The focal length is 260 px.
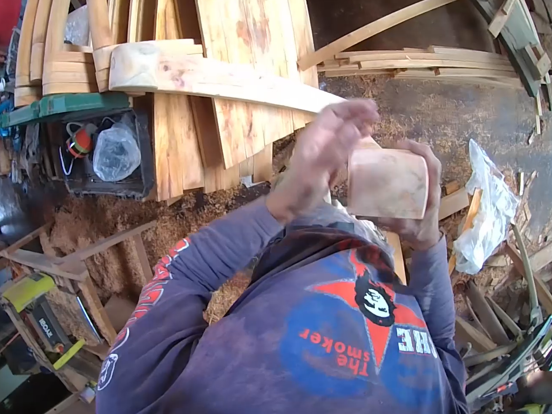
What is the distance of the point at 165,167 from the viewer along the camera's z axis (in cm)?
69.2

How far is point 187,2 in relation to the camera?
535 mm

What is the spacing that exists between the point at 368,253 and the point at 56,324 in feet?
5.614

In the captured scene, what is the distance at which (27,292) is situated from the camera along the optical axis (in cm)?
87.7

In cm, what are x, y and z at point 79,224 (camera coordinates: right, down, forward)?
(-164.9, 17.1, 173.3)

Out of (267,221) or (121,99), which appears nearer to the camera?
(267,221)

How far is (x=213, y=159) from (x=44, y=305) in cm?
133.5

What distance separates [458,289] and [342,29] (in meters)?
1.836

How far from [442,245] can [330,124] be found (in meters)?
0.257

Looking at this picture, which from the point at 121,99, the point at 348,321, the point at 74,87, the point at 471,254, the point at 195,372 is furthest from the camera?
the point at 471,254

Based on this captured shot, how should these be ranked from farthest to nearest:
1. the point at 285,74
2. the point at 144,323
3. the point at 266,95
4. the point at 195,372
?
the point at 285,74
the point at 266,95
the point at 144,323
the point at 195,372

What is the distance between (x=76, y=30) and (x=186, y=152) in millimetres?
696

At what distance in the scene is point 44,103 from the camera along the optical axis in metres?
0.315

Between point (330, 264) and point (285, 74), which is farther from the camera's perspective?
point (285, 74)

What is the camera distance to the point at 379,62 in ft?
2.777

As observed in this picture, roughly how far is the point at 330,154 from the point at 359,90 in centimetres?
119.7

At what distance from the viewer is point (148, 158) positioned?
0.643 meters

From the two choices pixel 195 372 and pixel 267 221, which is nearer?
pixel 195 372

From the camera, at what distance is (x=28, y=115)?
32.1 centimetres

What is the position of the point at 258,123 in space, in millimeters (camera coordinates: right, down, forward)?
(-56, -281, 840)

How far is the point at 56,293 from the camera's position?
1.046m

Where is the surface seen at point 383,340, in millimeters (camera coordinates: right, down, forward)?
(127, 149, 248)

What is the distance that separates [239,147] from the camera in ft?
2.591
